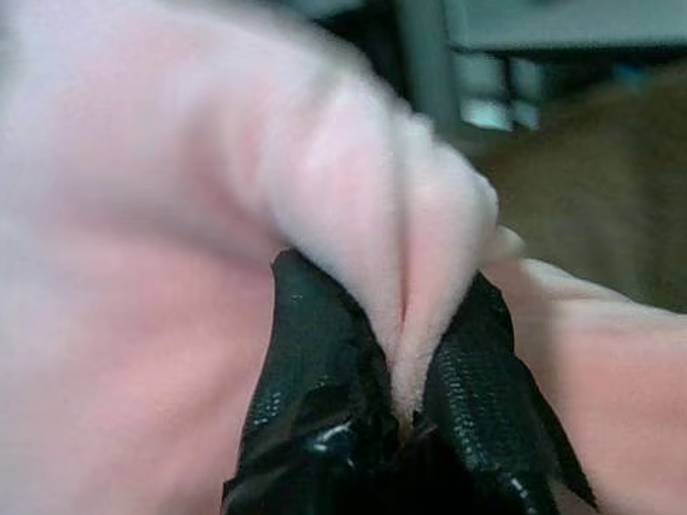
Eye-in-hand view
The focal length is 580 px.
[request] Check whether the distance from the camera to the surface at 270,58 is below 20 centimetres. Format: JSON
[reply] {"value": true}
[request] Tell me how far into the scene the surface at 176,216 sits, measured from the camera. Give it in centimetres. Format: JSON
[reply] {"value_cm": 10.3}
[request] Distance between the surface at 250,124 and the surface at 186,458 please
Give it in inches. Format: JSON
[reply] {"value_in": 2.2}
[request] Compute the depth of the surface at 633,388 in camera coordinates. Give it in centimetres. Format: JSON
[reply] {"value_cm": 9.8}
